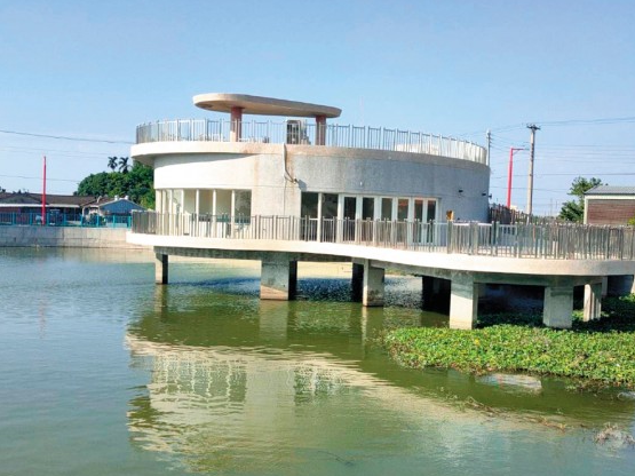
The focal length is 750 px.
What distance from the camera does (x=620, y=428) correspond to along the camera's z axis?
39.8 feet

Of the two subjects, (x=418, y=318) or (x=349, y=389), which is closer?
(x=349, y=389)

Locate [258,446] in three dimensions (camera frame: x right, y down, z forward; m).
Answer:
(-0.90, 3.18, 11.31)

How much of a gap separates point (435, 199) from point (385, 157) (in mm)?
2889

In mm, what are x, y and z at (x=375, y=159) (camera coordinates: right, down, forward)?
(2122, -2844, 27225)

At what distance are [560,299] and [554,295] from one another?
21cm

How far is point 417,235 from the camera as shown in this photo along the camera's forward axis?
2355 centimetres

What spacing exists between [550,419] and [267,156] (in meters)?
16.6

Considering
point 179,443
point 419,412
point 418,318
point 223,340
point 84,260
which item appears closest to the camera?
point 179,443

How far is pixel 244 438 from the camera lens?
38.3ft

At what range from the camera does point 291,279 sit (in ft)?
92.0

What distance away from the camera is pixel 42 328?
20.2m

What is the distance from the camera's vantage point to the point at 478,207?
1246 inches

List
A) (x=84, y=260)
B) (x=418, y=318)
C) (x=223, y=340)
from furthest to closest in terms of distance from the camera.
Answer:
(x=84, y=260), (x=418, y=318), (x=223, y=340)

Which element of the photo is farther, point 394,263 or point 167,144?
point 167,144

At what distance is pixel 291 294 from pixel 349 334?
7.11m

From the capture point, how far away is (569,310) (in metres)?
19.1

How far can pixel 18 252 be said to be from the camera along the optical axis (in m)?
50.2

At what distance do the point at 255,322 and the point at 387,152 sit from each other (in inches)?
329

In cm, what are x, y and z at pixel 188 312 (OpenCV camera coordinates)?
(-429, 249, 2482)

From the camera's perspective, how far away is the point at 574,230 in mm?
18444

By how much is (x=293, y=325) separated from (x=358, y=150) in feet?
24.9

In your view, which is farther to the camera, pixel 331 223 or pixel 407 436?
pixel 331 223
